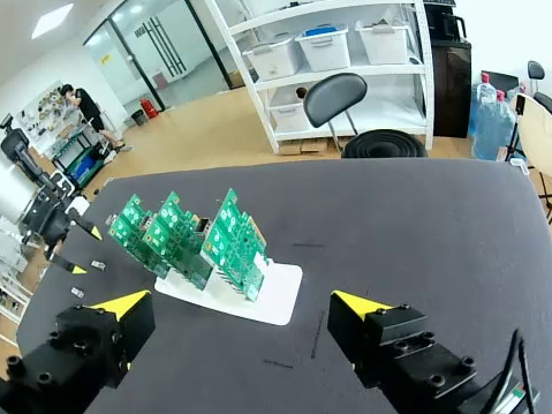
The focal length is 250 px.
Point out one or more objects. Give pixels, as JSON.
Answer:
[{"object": "cards", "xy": [198, 243]}, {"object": "white stand", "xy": [228, 291]}]

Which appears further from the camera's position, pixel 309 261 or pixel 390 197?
pixel 390 197

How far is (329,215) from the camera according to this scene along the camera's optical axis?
13.75 inches

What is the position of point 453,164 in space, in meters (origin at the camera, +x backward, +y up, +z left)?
(-0.329, 0.072, -0.305)

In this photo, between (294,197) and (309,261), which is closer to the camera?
(309,261)

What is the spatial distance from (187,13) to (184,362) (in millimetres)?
3806

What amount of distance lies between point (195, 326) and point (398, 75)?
1.902 m

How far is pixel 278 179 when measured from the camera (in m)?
0.439

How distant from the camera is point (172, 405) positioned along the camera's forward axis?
207mm

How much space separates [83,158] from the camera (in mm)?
2928

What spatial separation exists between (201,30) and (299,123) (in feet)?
8.009

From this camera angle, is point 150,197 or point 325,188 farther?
point 150,197

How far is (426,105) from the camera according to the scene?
1168mm

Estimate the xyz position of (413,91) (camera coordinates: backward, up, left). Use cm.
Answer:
(-147.4, 85.8, -105.6)

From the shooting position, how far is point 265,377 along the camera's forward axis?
218 millimetres

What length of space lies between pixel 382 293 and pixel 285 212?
0.192 m

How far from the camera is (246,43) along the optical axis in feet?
5.818

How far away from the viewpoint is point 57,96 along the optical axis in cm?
259.8
